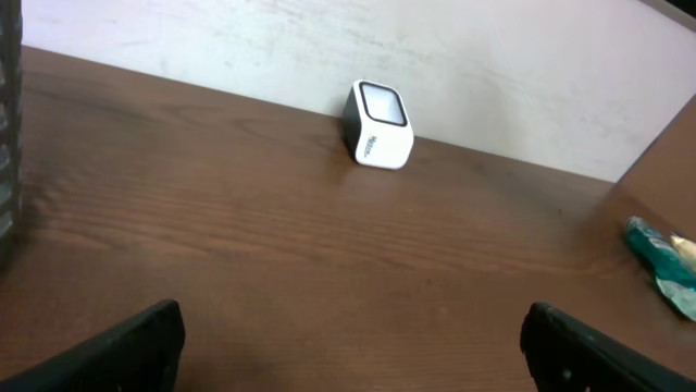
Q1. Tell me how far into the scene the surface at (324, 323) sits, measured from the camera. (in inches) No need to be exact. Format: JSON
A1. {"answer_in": 11}

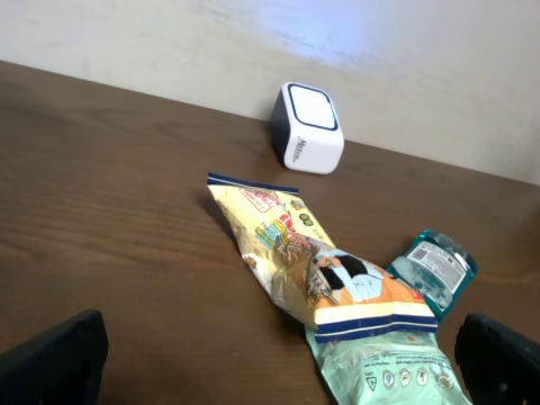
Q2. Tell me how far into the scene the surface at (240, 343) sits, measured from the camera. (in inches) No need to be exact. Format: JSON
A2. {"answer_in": 11}

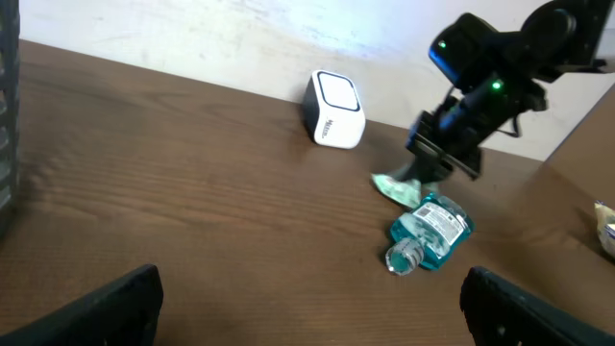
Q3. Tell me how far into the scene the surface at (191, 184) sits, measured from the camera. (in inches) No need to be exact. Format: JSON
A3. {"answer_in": 13}

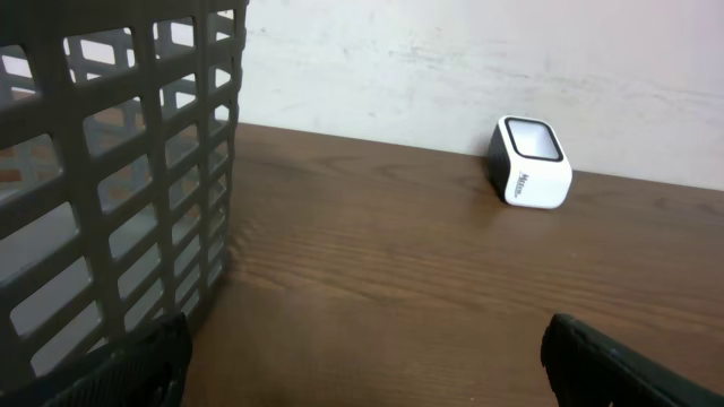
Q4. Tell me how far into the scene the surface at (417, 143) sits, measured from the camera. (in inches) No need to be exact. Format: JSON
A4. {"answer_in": 23}

